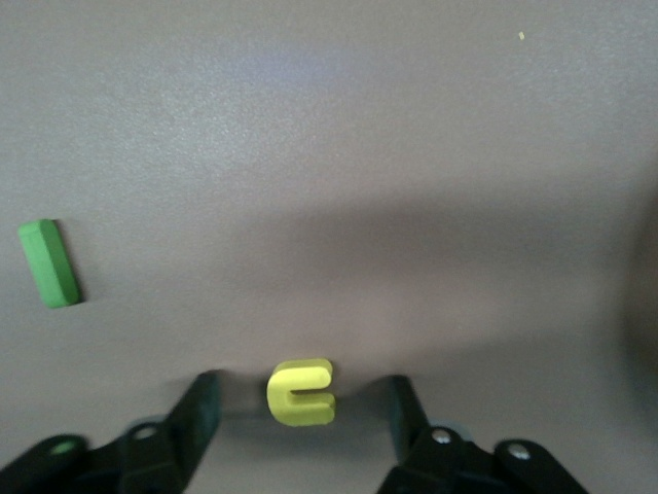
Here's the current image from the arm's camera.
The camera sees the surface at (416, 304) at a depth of 5.7 in.
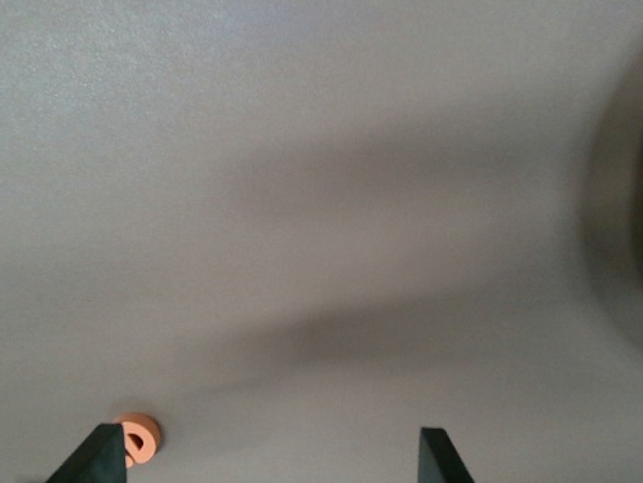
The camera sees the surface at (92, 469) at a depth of 4.9 in.
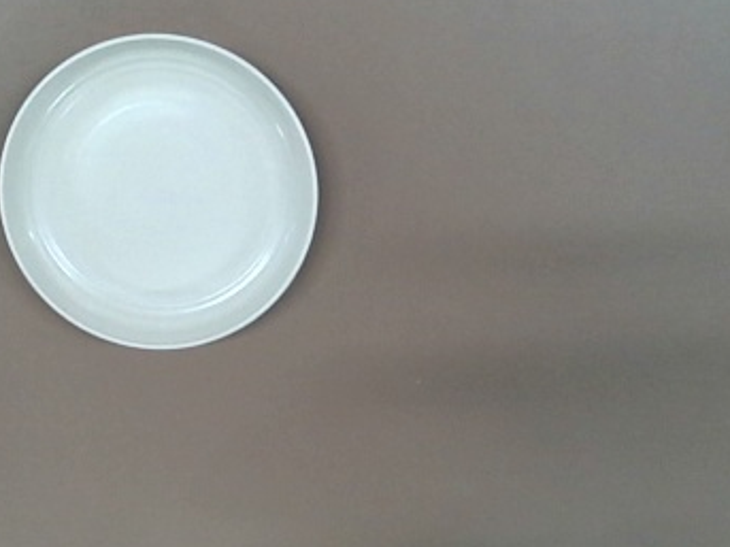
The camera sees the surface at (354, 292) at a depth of 22.1 in.
